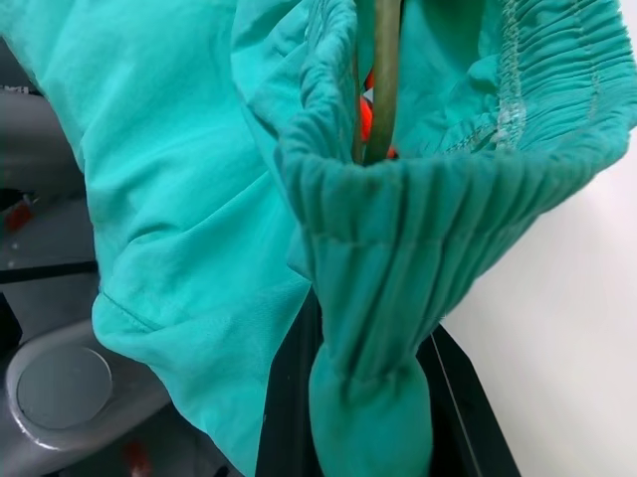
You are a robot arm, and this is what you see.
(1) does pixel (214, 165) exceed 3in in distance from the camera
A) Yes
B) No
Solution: A)
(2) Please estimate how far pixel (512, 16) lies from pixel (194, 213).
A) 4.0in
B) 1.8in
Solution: A)
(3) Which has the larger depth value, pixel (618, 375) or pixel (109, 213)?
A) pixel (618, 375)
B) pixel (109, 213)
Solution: A)
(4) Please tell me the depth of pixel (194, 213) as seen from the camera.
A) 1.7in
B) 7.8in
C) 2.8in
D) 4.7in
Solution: D)
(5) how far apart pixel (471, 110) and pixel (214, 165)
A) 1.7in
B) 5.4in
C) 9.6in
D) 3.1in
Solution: D)
